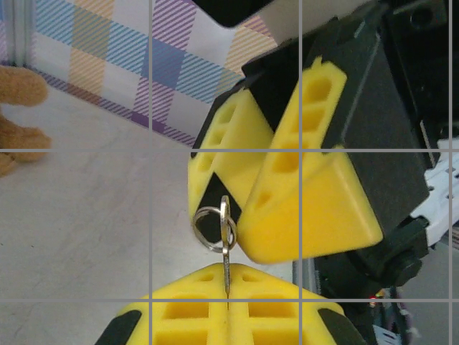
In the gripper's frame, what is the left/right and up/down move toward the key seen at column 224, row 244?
Left: 0.1 cm; up: 1.7 cm

